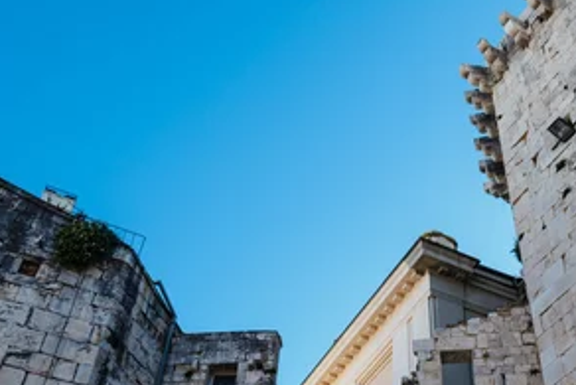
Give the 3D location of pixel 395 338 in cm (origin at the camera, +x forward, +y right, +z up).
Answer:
(1343, 195, -265)

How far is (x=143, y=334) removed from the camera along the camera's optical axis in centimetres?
1076

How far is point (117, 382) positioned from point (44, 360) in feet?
3.20

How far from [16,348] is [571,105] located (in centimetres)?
776

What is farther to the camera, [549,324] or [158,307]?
[158,307]

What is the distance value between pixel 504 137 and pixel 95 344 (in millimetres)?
6615

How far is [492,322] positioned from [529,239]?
123 cm

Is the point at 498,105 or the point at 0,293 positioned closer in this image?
the point at 0,293

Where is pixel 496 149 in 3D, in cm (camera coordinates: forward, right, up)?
(1341, 380, 79)

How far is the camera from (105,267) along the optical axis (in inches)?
419

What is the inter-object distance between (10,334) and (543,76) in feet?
26.7

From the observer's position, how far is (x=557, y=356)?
26.6 feet

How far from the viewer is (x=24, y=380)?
9197 mm

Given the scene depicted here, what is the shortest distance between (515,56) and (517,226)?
3.58m

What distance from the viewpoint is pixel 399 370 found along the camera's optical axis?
12.8 metres

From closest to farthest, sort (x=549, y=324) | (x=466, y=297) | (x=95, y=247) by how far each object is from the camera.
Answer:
(x=549, y=324)
(x=95, y=247)
(x=466, y=297)

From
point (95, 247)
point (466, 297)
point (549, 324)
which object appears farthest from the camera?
point (466, 297)

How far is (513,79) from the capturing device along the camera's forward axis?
471 inches

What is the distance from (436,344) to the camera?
9757 millimetres

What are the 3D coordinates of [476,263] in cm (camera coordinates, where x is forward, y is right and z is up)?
(1321, 339, -128)

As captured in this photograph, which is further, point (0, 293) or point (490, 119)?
point (490, 119)

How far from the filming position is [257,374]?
1058cm

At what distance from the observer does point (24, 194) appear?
1103 cm
